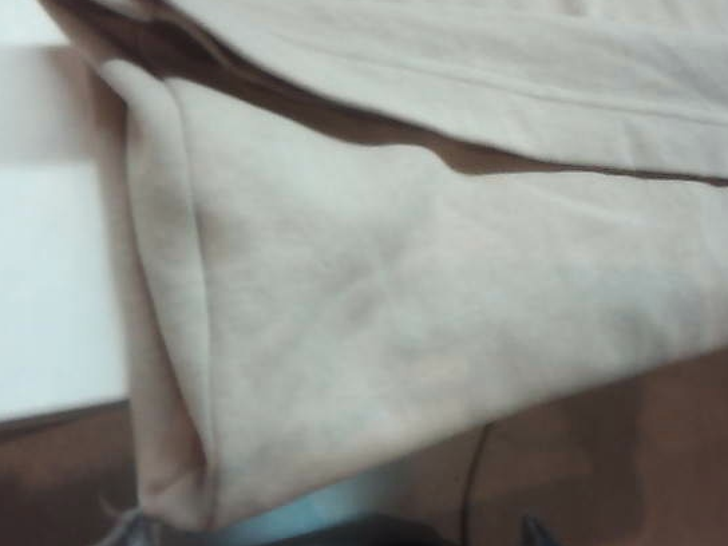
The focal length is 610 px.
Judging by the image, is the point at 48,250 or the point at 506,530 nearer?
the point at 48,250

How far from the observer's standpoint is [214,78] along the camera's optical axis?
0.458 feet

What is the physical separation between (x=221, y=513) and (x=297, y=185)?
0.071m

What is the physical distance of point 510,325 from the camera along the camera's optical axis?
6.53 inches

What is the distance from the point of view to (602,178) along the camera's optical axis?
0.188 metres

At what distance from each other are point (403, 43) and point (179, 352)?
102 millimetres

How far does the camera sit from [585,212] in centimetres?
18.3

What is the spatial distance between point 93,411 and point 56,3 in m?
0.085

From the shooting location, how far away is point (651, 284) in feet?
0.607

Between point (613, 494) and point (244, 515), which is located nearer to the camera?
point (244, 515)

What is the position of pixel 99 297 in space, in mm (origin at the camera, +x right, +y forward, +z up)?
(-58, 138, -6)

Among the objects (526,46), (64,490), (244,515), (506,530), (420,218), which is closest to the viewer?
(244,515)

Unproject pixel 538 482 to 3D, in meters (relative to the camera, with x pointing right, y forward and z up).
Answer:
(0.280, 0.956, -0.336)

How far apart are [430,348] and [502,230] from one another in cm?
4.2

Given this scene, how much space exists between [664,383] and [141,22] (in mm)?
1149

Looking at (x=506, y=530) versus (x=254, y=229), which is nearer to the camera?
(x=254, y=229)

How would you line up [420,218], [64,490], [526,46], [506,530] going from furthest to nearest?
1. [506,530]
2. [64,490]
3. [526,46]
4. [420,218]

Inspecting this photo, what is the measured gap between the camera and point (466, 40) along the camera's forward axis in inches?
6.91

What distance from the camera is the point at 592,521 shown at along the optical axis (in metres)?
0.962

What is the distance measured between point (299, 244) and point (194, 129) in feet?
0.105

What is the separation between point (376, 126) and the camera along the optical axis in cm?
15.9

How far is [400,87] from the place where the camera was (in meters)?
0.162

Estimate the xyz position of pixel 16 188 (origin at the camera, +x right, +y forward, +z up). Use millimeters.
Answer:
(-76, 138, 19)
